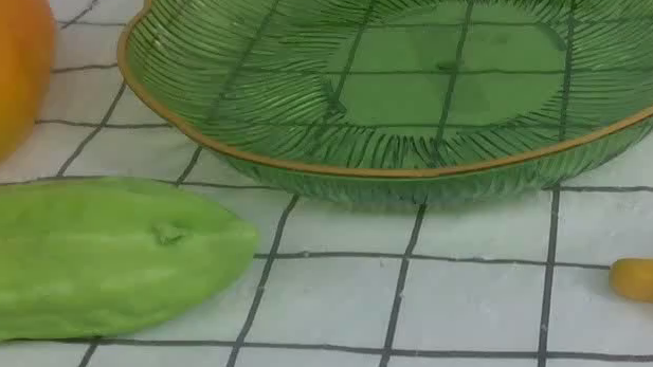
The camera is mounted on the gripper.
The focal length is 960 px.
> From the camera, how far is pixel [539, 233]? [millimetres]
Roughly 323 mm
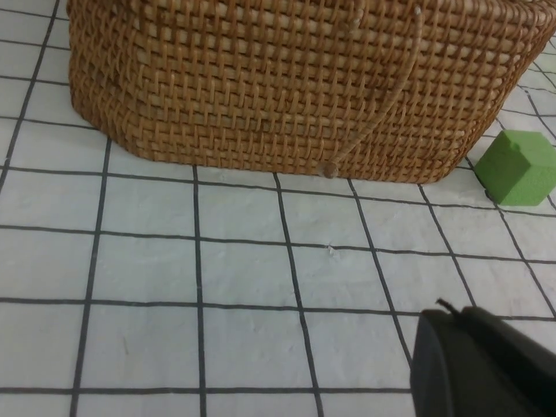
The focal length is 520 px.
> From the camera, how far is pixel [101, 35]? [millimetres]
Roughly 264 mm
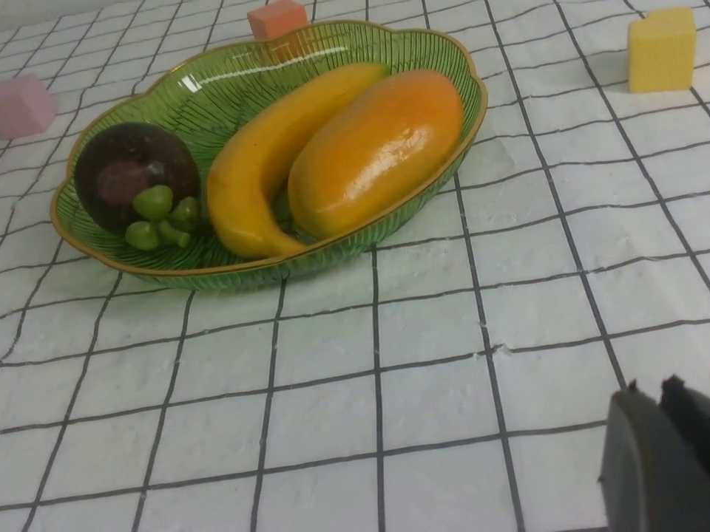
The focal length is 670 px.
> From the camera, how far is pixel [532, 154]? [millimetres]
Roughly 376 mm
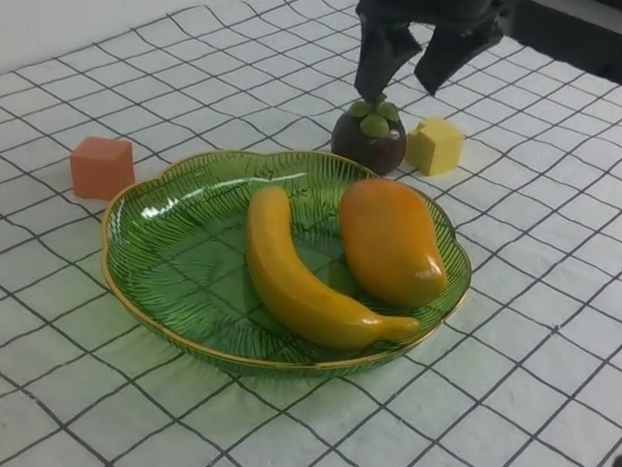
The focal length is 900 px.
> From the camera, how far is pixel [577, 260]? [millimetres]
Roughly 743 mm
